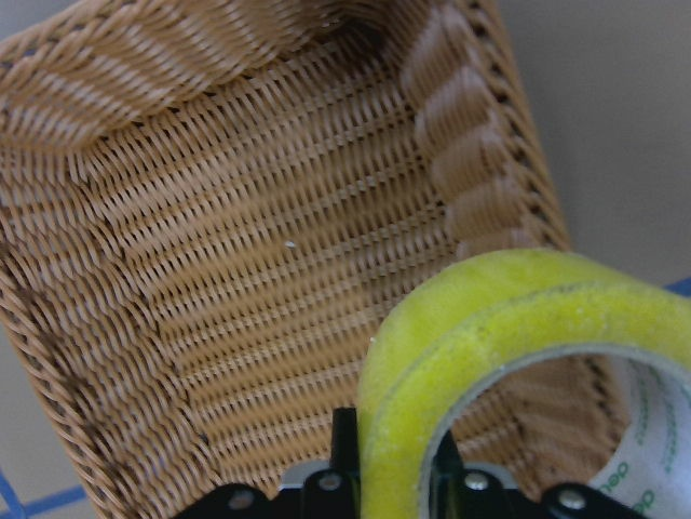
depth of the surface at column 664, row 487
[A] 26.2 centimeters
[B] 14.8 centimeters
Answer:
[B] 14.8 centimeters
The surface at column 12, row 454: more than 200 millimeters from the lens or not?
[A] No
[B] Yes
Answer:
[B] Yes
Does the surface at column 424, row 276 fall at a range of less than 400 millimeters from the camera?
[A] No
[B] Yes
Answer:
[B] Yes
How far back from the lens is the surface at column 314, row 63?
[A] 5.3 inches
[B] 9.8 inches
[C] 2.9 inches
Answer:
[B] 9.8 inches
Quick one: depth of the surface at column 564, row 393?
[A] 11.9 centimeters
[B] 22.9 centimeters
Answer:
[B] 22.9 centimeters
